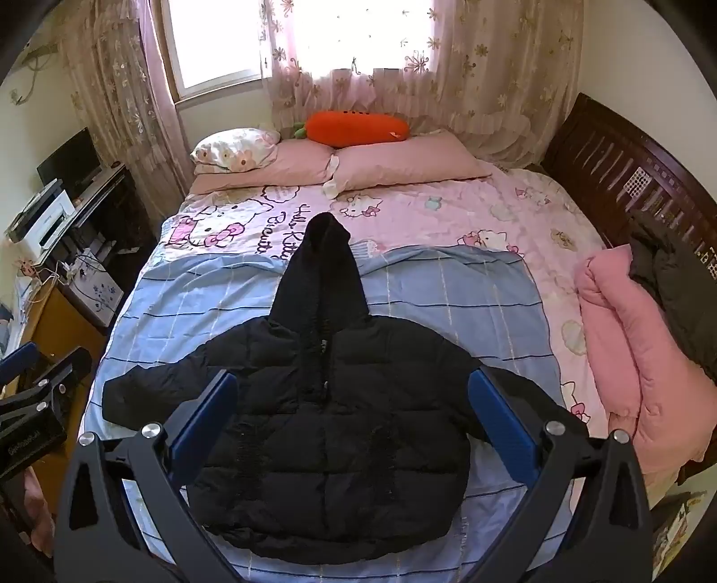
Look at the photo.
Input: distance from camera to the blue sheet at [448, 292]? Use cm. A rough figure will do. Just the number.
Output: 72
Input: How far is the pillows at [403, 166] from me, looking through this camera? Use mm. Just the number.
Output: 1022
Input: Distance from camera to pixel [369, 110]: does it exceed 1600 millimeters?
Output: No.
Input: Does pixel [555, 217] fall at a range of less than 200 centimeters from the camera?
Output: Yes.
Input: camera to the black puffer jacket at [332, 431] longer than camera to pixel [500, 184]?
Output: No.
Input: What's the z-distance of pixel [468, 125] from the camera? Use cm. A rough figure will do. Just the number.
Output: 114
